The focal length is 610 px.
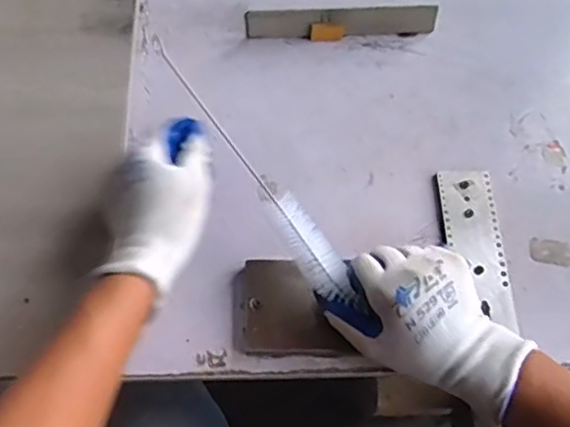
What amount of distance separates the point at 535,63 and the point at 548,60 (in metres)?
0.018

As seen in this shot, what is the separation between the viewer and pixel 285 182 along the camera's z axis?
57.9cm

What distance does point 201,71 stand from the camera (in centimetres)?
63.5

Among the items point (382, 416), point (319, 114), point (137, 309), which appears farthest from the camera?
point (382, 416)

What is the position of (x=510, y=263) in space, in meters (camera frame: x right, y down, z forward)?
(0.198, 0.043, 0.542)

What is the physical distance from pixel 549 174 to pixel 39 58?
1.716 feet

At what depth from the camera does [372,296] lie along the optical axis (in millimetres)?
450

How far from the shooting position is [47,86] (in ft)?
2.009

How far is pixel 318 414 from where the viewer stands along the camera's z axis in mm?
1079

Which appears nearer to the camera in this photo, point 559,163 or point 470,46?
point 559,163

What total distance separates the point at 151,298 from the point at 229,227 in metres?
0.133

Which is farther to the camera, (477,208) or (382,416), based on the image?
(382,416)

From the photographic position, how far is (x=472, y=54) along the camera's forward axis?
0.658 meters

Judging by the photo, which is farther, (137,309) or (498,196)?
(498,196)

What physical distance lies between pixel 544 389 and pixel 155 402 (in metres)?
0.313

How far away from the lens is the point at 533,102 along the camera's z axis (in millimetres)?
622

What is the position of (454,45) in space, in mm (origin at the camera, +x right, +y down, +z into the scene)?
(184, -183, 665)

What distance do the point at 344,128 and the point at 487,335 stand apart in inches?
9.87

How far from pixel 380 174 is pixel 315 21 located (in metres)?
0.184

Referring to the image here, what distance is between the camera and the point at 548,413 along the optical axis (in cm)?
41.4

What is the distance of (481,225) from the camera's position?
22.04 inches

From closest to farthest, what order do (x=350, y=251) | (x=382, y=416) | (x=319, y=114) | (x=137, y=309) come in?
(x=137, y=309)
(x=350, y=251)
(x=319, y=114)
(x=382, y=416)

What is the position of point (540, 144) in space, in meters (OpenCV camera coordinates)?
(0.250, -0.068, 0.603)
